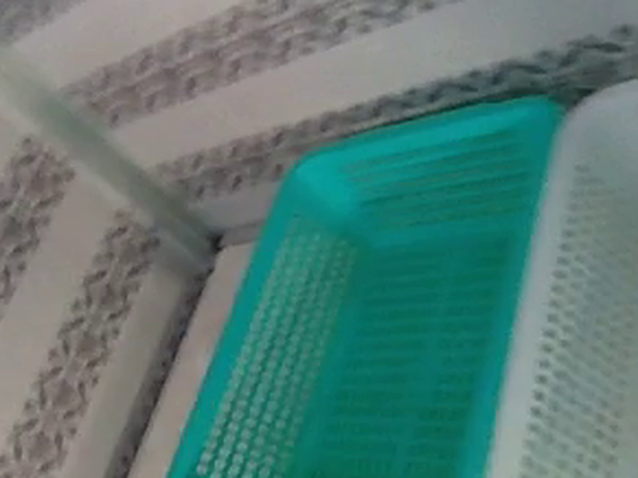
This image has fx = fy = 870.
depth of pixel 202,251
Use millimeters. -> 1022mm
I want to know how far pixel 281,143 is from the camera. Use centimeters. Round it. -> 85cm
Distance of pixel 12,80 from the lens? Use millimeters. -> 858mm
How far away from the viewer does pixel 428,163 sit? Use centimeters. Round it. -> 71cm
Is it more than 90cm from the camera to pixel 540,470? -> no
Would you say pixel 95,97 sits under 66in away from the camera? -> yes
